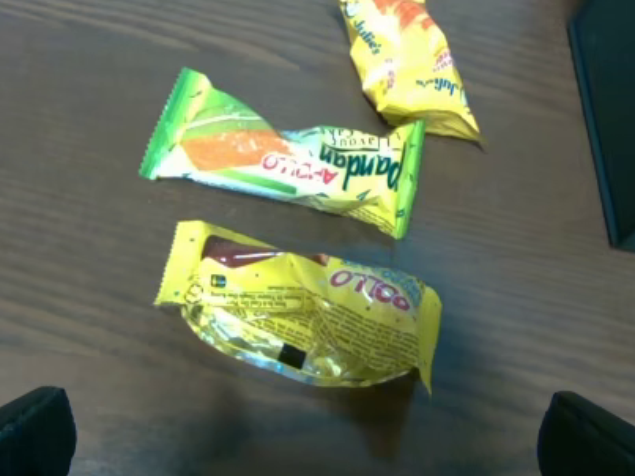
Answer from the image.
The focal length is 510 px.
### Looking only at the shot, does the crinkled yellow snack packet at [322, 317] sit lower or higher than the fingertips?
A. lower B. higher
B.

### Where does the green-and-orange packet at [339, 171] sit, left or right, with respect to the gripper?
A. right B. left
A.

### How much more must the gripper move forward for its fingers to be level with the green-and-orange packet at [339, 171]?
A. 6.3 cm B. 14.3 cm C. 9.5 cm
B.

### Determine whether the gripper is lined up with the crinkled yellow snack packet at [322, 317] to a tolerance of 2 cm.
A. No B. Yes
A.

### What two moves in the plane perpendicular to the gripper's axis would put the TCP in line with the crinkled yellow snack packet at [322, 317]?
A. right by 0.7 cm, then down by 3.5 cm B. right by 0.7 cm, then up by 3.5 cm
A.

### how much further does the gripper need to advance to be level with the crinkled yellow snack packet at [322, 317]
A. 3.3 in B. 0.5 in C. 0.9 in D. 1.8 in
A.

